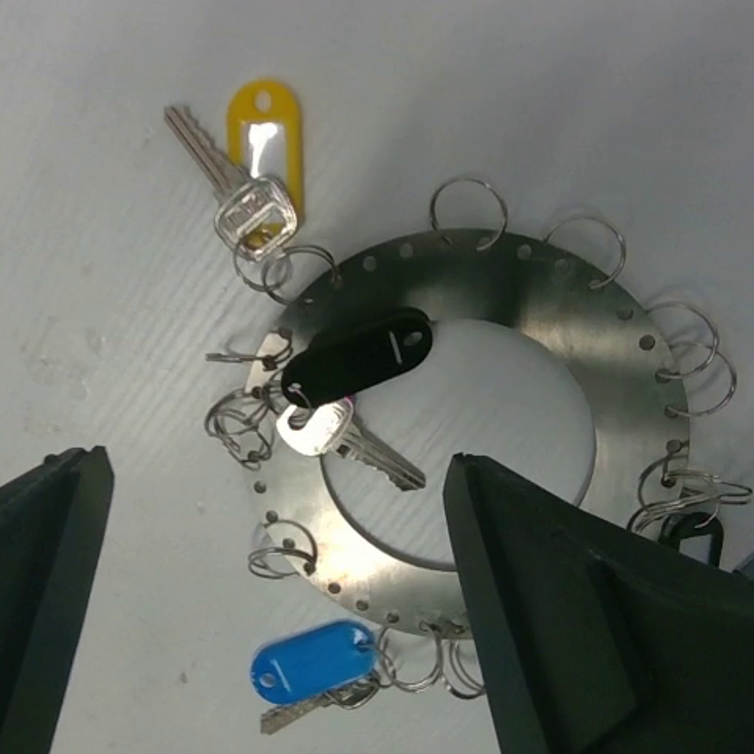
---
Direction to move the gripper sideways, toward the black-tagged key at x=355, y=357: right.
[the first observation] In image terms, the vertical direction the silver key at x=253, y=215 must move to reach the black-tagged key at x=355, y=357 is down.
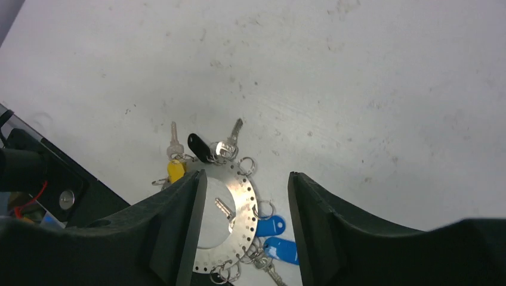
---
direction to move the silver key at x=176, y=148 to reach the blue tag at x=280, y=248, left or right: right
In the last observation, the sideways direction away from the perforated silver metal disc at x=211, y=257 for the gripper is right.
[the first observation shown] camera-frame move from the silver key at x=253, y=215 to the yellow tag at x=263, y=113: 3mm right, 29mm up and 8mm back
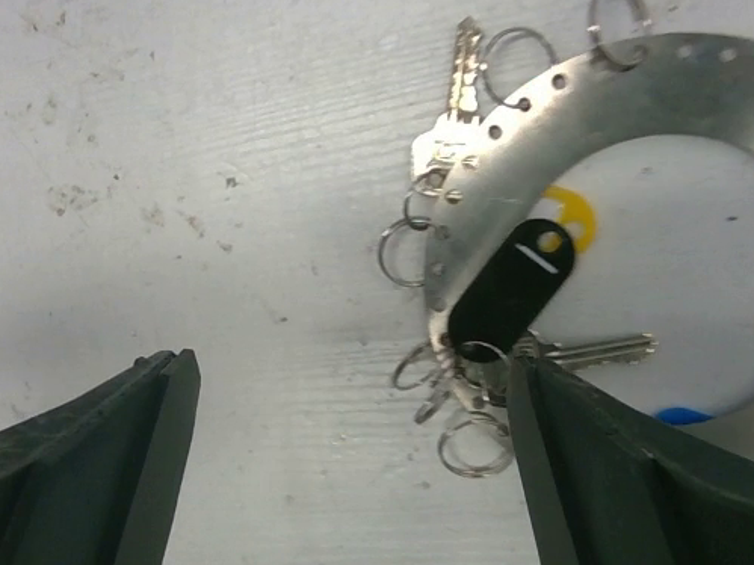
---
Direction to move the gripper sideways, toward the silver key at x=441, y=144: right.
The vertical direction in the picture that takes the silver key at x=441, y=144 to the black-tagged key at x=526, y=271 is down.
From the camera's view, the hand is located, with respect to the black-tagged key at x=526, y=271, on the left.
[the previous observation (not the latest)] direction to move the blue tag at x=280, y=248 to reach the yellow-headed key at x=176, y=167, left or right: left
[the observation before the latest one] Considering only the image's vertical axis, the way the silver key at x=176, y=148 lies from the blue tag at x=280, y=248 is up.
